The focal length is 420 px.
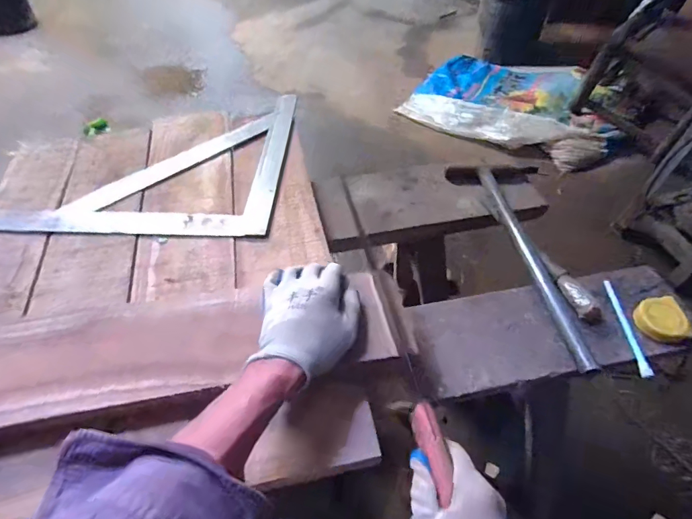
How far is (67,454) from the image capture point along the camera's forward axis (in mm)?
295

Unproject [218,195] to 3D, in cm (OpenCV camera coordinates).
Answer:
(-20.6, -10.3, 67.3)

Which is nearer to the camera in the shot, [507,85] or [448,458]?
[448,458]

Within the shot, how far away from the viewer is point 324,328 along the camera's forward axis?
0.417 m

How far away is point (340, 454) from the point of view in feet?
1.387

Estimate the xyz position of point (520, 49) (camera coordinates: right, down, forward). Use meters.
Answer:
(0.832, -1.002, 1.995)

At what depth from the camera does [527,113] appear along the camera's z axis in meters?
1.588

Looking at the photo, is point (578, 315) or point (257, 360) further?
point (578, 315)

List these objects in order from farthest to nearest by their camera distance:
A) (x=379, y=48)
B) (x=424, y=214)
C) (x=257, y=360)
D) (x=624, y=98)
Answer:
(x=379, y=48) → (x=624, y=98) → (x=424, y=214) → (x=257, y=360)

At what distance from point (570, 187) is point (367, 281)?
4.098ft

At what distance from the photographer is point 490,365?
1.682 feet

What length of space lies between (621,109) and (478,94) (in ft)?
1.718

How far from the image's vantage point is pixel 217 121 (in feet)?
2.689

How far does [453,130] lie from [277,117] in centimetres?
99.2

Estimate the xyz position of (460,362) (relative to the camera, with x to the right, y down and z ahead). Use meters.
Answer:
(0.141, 0.126, 0.515)

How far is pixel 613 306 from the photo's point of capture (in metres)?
0.560

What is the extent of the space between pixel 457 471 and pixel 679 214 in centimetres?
126.7

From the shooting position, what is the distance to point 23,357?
452mm

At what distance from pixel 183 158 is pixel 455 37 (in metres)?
1.694

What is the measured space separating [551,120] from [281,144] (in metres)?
1.186

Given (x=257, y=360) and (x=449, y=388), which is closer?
(x=257, y=360)

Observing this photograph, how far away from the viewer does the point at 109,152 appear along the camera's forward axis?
74.1cm

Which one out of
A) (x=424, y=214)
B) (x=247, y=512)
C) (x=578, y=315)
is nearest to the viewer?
(x=247, y=512)
